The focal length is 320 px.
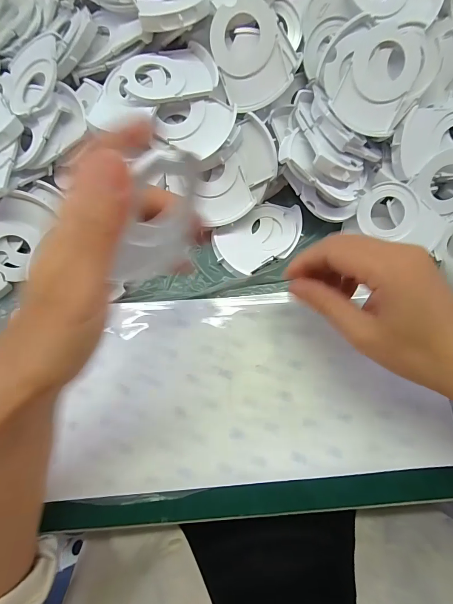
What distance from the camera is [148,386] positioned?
0.867ft

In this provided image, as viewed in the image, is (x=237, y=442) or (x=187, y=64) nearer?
(x=237, y=442)

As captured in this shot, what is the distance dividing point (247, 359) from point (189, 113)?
0.217 m

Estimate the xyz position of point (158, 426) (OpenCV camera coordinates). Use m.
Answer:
(-0.055, 0.101, 0.254)

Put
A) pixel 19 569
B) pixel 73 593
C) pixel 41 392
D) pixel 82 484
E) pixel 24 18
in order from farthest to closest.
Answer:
pixel 24 18 → pixel 73 593 → pixel 82 484 → pixel 19 569 → pixel 41 392

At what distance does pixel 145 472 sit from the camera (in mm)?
242

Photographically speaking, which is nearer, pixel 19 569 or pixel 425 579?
pixel 19 569

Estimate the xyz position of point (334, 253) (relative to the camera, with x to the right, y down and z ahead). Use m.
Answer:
(0.064, -0.029, 0.191)

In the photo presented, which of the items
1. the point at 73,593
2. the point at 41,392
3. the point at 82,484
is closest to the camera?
the point at 41,392

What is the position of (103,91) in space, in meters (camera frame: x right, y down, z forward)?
(-0.106, -0.181, 0.278)

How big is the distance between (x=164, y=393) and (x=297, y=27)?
13.35 inches

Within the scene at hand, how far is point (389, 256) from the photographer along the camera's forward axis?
0.172 metres

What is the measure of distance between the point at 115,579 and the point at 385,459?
27.2 cm

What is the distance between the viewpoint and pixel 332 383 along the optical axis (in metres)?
0.254

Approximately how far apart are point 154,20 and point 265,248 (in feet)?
0.666

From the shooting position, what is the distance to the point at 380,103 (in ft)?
0.889

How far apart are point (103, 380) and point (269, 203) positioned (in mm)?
224

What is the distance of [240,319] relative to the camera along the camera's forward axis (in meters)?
0.277

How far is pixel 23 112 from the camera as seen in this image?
0.279 metres

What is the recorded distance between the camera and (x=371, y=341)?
0.624ft

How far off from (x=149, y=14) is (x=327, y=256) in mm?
243

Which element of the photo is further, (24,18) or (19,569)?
(24,18)

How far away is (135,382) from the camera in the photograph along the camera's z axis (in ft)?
0.869
